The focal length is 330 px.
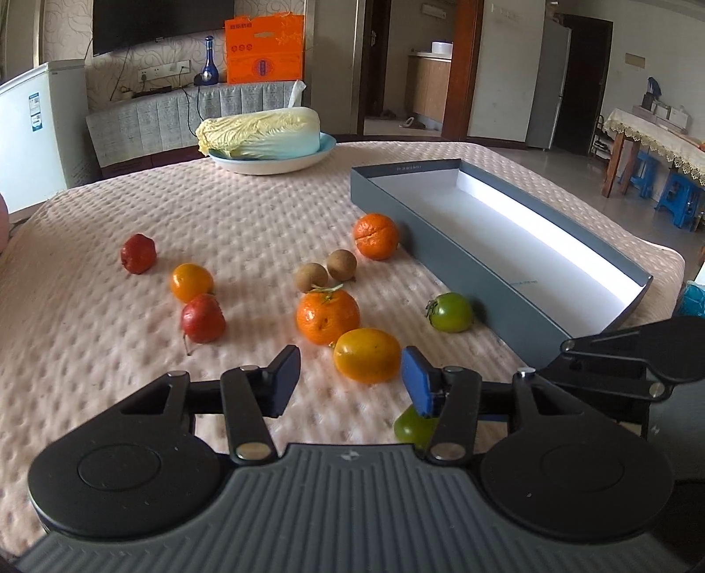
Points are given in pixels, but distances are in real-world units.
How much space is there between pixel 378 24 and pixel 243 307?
12.264 feet

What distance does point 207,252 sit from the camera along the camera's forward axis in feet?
0.950

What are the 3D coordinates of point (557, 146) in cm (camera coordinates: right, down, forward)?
(259.4, -165.0, 333.1)

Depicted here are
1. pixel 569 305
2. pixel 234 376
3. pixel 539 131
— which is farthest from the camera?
pixel 539 131

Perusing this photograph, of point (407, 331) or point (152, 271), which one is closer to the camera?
point (407, 331)

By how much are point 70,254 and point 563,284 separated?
52.6 centimetres

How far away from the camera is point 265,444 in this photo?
2.40 inches

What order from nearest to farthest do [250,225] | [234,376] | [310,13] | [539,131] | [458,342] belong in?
1. [234,376]
2. [458,342]
3. [250,225]
4. [310,13]
5. [539,131]

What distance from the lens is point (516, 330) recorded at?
20.1 centimetres

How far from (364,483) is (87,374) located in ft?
0.731

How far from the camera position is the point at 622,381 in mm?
96

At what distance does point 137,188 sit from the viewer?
0.415m

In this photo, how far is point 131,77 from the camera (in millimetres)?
1435

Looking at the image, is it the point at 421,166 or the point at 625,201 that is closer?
the point at 421,166

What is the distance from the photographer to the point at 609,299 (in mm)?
261

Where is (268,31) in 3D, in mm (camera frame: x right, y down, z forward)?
(-424, -1242, 1292)

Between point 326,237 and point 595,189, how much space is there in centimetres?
296.2

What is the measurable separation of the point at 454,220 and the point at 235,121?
351mm

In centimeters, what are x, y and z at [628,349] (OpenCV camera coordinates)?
(13.0, 3.4, 11.0)

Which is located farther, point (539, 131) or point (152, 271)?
point (539, 131)

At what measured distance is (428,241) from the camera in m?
0.267

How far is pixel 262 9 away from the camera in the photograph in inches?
59.15

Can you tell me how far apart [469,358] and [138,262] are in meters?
0.281
